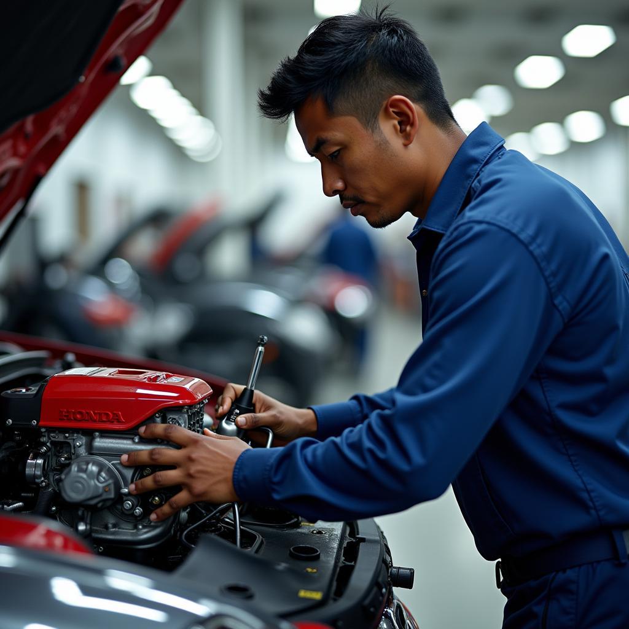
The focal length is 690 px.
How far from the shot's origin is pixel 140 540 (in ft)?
4.43

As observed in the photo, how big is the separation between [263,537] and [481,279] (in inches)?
30.0

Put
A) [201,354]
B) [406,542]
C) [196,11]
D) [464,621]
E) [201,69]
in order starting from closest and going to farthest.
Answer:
[464,621] → [406,542] → [201,354] → [196,11] → [201,69]

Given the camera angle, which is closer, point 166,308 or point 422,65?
point 422,65

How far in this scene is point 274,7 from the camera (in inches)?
420

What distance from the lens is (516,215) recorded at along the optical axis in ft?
3.59

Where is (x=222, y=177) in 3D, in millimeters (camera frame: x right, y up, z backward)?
(-1162, 1717, -8727)

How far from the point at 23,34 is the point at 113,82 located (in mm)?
770

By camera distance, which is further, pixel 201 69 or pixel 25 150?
pixel 201 69

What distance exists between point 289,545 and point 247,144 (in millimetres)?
12508

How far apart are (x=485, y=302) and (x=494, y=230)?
12cm

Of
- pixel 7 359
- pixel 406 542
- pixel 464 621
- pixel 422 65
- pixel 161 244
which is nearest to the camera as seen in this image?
pixel 422 65

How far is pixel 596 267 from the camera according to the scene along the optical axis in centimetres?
114

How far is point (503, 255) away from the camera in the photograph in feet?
3.48

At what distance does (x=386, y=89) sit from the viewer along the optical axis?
127cm

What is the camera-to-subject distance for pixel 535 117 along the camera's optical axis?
18078mm

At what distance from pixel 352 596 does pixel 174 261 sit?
5.79 meters

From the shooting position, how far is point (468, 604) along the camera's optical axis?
269 cm

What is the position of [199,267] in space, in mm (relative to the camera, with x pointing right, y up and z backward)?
(-1128, 460, -6801)

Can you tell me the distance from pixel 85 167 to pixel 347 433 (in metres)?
14.0

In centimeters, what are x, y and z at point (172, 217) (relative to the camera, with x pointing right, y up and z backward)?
(-141, 97, -694)

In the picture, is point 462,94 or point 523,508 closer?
point 523,508

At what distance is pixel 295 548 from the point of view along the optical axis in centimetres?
138
